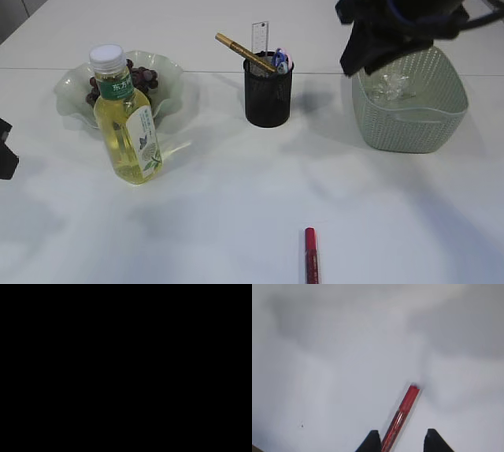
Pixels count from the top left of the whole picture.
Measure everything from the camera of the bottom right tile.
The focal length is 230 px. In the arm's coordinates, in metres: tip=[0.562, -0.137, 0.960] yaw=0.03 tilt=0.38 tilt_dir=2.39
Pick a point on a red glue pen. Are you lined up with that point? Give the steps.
Red glue pen: at (402, 415)
Spot straight below the gripper: (435, 387)
Offset right in the picture ~ -0.039 m
Offset up in the picture ~ -0.035 m
Picture right, in the arm's axes = (cos(yaw), sin(yaw)) = (cos(0.03), sin(0.03)) = (1.000, 0.030)
Picture up, in the arm's axes = (-sin(yaw), cos(yaw)) = (-0.030, 1.000)
Move = offset right * picture right + offset up * picture up = -0.039 * (1.000, 0.030) + (-0.035) * (-0.030, 1.000) = (-0.038, -0.036) m
Target = tip + move = (0.562, -0.137) + (-0.038, -0.036) = (0.524, -0.173) m
Distance to move = sqrt((-0.038)**2 + (-0.036)**2) = 0.052 m
Lined up (within 0.02 m)? 0.052 >= 0.02, so no
